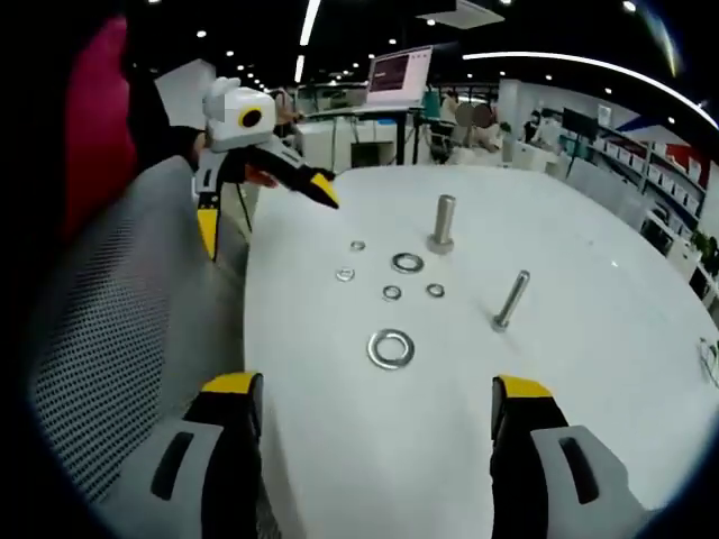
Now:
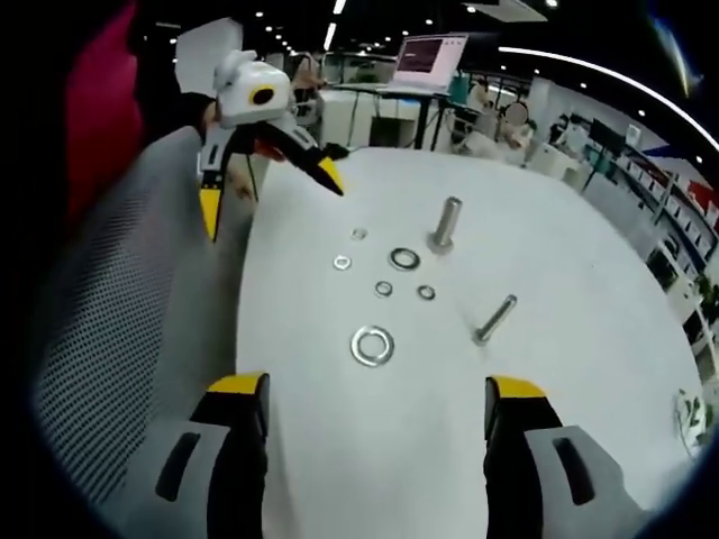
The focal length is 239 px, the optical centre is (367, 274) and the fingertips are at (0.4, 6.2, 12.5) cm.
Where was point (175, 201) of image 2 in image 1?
[171, 228]
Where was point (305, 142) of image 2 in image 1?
[294, 161]
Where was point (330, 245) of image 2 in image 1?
[331, 259]
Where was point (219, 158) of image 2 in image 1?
[213, 181]
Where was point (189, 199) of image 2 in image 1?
[185, 224]
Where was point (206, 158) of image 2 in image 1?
[200, 182]
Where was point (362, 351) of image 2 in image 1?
[380, 356]
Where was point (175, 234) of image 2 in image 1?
[173, 258]
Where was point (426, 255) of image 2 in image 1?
[428, 256]
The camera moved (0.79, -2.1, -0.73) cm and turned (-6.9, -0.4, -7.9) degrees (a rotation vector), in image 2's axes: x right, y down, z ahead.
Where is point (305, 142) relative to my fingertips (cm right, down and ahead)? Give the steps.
In image 1: (294, 161)
Lens distortion: too large to triangulate
Estimated depth ~ 23.6 cm
Right of the camera ~ -7.1 cm
Down from the camera ~ -15.2 cm
From the fingertips = (right, down, depth) - fingertips = (-7.1, -15.2, 23.6) - (0.4, 6.2, 12.5) = (-7.5, -21.4, 11.1) cm
Is that point where the fingertips would close? no
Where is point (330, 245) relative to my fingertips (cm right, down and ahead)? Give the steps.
In image 1: (331, 259)
Lens distortion: small
Corrected for the turn = (331, 259) rotated by (6.9, 0.4, 7.9) degrees = (337, 225)
Disparity in y = 225 - 245 = -20 px
Pixels from centre = 225 - 274 = -49 px
Depth = (focal length * move down - pixels from centre * move ahead) / disparity = (239 * (-2.1) - (-49) * (-0.73)) / (-20) = (-501.9 - 35.77) / (-20) = -537.67 / (-20) = 26.9 cm
Right of the camera ~ -4.1 cm
Down from the camera ~ -3.4 cm
From the fingertips = (right, down, depth) - fingertips = (-4.1, -3.4, 26.9) - (0.4, 6.2, 12.5) = (-4.5, -9.6, 14.4) cm
Is that point where the fingertips would close? no
